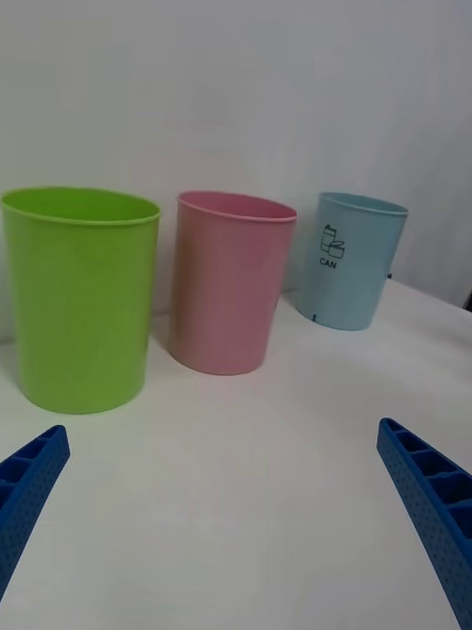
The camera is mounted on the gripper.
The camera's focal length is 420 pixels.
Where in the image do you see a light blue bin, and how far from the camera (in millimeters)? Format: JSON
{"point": [346, 262], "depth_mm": 655}
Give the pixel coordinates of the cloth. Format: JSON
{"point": null}
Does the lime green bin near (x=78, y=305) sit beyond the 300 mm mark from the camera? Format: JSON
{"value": true}
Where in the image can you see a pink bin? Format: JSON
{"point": [225, 289]}
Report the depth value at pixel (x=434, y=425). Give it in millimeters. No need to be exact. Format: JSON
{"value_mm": 491}
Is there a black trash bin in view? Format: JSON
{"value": false}
